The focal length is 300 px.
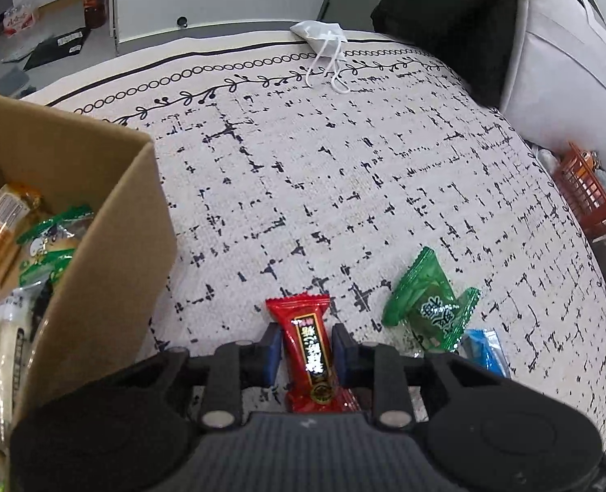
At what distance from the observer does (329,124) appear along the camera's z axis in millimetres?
241

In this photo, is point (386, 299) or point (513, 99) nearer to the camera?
point (386, 299)

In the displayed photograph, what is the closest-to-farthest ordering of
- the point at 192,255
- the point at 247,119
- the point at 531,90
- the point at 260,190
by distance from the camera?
1. the point at 192,255
2. the point at 260,190
3. the point at 247,119
4. the point at 531,90

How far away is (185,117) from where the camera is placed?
21.8cm

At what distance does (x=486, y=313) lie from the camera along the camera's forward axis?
0.639 ft

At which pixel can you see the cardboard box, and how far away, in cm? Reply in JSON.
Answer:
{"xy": [119, 239], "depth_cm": 8.8}

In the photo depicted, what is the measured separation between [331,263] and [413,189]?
101 mm

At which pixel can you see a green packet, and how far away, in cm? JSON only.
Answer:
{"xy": [429, 309], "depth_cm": 15.6}

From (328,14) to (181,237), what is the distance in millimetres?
1480

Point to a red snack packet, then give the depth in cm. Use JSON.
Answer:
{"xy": [306, 333], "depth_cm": 14.3}

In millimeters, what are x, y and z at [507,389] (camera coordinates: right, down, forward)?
(54, 37, 60)

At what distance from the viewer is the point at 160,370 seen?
0.081m

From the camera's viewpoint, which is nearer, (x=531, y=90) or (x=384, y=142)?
(x=384, y=142)

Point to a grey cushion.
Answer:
(567, 57)

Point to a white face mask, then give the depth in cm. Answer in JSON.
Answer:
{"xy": [318, 32], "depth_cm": 27.2}

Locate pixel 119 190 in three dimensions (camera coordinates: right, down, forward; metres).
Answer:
(-0.055, -0.017, 0.078)

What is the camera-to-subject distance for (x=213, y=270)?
170 mm

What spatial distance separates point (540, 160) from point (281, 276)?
17.50 inches

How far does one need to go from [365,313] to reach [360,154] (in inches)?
5.04

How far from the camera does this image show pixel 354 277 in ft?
0.610

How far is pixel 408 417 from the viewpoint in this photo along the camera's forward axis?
0.191ft

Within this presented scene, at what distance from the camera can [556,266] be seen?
0.803ft

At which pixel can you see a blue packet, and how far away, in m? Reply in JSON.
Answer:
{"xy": [483, 349], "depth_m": 0.162}
